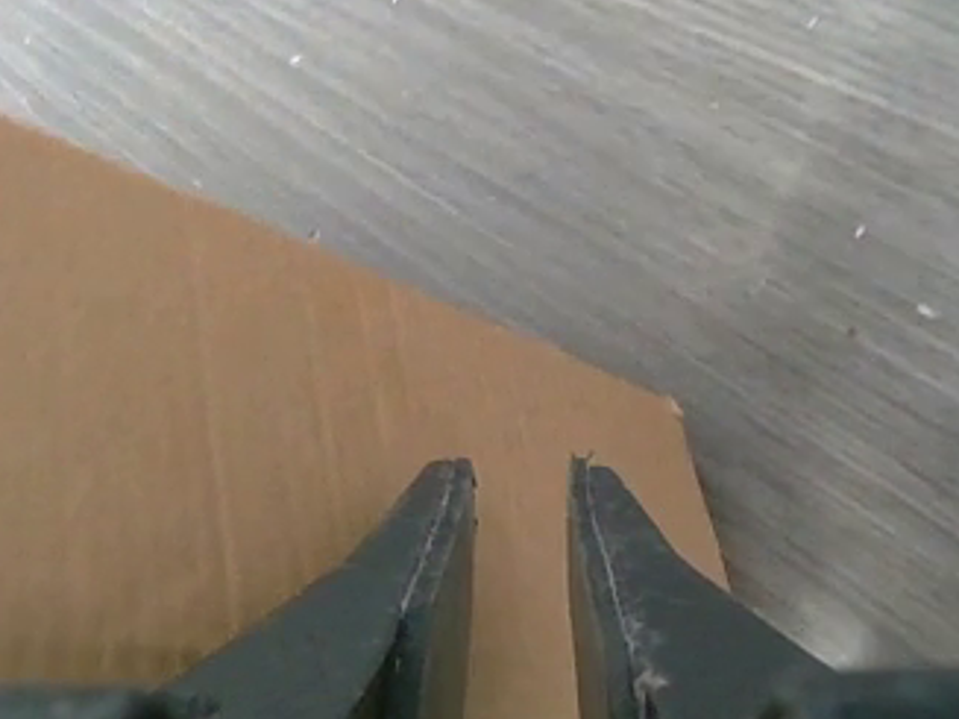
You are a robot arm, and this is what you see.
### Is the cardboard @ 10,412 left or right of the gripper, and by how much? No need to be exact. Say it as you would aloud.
Five centimetres left

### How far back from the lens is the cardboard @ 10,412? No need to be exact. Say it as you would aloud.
Twelve centimetres

